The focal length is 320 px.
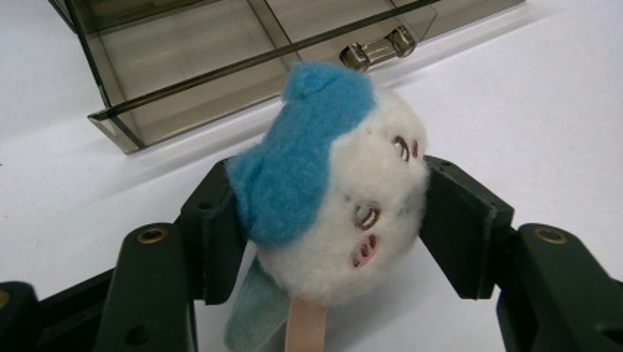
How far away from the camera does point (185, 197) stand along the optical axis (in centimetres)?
12.6

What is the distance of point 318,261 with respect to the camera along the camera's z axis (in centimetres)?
7.5

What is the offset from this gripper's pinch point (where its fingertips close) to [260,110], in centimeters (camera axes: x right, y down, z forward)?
(-3.3, -3.1, 3.1)

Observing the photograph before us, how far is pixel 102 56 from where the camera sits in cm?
13.6

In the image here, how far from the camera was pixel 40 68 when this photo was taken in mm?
141

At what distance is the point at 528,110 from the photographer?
15.6 centimetres

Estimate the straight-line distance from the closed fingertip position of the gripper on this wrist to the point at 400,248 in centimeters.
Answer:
3.4

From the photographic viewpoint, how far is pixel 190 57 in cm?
14.8

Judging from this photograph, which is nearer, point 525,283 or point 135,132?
point 525,283

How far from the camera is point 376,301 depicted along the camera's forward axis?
11.8 cm

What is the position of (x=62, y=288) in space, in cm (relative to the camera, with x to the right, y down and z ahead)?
(-8.7, 3.9, 11.0)

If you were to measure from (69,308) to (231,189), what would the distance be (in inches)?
1.55

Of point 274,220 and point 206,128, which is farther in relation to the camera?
point 206,128

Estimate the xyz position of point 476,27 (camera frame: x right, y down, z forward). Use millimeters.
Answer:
(90, -82, 173)

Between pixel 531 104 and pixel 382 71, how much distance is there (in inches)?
3.00

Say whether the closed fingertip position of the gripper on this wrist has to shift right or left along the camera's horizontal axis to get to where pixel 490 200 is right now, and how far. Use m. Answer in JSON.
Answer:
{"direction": "right", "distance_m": 0.031}

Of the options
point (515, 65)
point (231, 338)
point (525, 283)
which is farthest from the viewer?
point (515, 65)

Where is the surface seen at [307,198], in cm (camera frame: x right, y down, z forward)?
(-0.1, 0.5, 7.1)

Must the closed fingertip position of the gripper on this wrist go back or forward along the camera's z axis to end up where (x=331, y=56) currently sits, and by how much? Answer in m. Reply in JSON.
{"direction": "forward", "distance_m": 0.024}

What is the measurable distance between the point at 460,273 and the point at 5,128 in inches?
6.93

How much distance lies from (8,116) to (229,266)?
128 millimetres

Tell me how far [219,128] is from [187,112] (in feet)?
0.06

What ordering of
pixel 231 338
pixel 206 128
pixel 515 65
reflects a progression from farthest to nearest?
pixel 515 65, pixel 206 128, pixel 231 338

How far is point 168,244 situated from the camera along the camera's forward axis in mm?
65

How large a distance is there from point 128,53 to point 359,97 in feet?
0.41

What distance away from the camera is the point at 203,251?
2.75 inches

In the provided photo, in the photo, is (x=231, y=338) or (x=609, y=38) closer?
(x=231, y=338)
